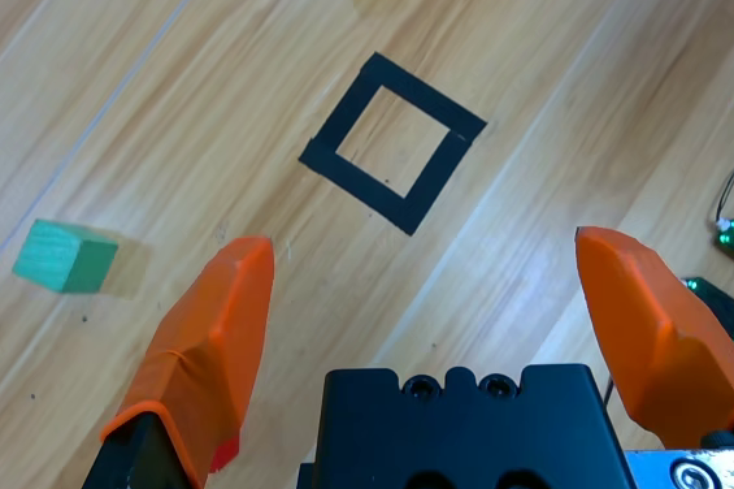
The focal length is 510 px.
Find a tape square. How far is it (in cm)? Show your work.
Pixel: (339, 108)
Edges: (337, 105), (448, 179)
Size in the image = √((448 - 337)² + (179 - 105)²) = 133 px
Actual size ≈ 10.0 cm
Distance from the camera = focal length × actual size / size in the image = 510 × 10.0 / 133 = 38.3 cm
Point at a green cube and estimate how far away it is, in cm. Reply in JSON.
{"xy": [65, 256], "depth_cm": 34.4}
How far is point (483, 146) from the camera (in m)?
0.38
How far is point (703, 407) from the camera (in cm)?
9.0
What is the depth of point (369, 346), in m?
0.36
